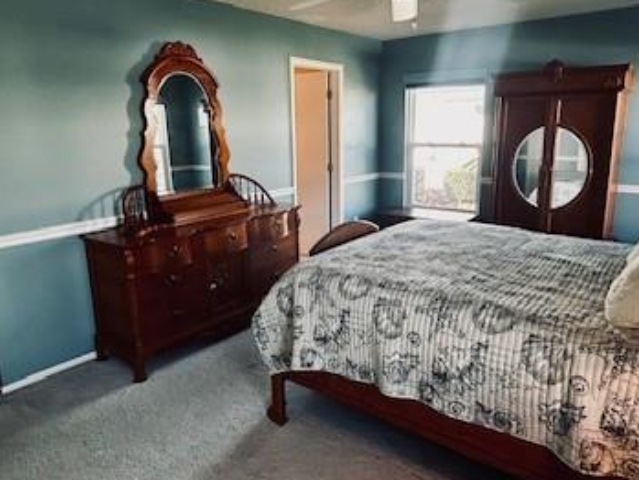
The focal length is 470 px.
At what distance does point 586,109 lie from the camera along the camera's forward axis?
12.0 feet

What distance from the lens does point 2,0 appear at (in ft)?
8.00

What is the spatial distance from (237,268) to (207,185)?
0.67m

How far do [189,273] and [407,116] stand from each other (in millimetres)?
3260

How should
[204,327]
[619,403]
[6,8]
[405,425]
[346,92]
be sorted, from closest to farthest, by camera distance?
[619,403] → [405,425] → [6,8] → [204,327] → [346,92]

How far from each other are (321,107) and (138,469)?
380 centimetres

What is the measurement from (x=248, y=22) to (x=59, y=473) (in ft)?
10.7

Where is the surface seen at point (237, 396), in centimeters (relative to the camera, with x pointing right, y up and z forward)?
(-46, -87, 265)

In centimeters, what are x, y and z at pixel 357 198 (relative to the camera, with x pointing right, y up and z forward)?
(44, 49, 531)

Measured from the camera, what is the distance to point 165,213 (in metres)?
3.08

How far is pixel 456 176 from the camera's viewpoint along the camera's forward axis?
4.98 metres

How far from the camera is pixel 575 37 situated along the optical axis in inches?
159

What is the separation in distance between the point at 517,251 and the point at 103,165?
2568mm

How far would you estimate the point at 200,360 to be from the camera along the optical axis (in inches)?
120

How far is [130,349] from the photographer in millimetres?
2823

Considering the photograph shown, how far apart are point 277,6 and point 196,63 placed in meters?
0.83

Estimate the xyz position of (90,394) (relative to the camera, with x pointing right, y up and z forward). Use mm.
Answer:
(-1307, -875, 2687)

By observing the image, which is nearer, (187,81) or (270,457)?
(270,457)

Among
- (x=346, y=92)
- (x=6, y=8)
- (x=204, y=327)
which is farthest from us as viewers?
(x=346, y=92)

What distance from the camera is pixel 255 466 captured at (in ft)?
6.92

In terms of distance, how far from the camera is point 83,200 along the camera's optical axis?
292 centimetres

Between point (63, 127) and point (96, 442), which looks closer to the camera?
point (96, 442)

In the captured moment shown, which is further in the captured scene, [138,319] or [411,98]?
[411,98]
